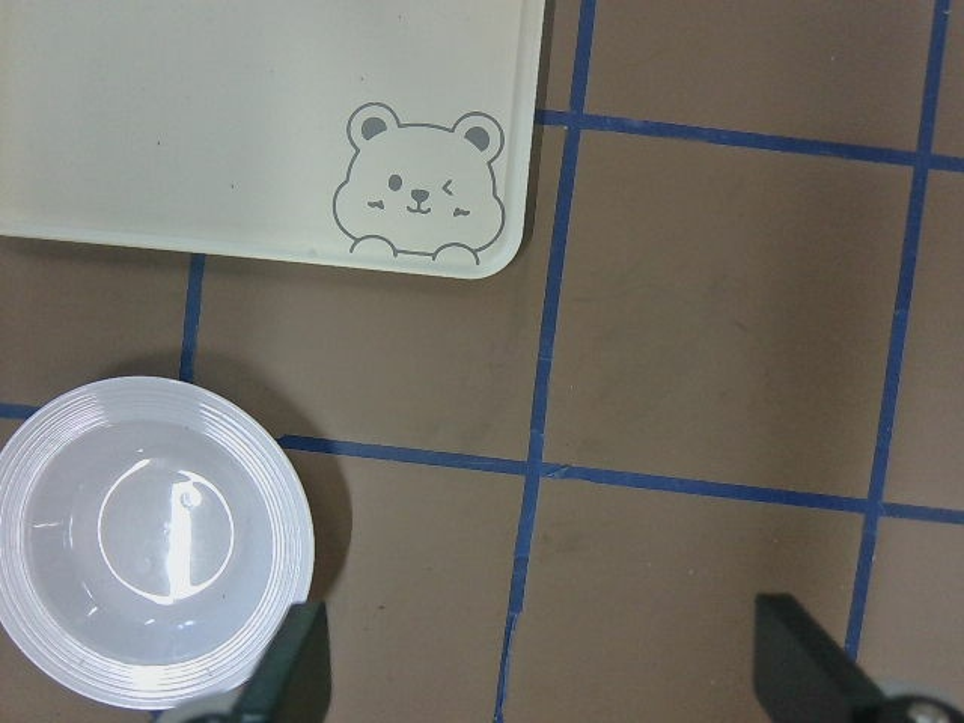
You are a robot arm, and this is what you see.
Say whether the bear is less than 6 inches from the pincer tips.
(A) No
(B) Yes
(A) No
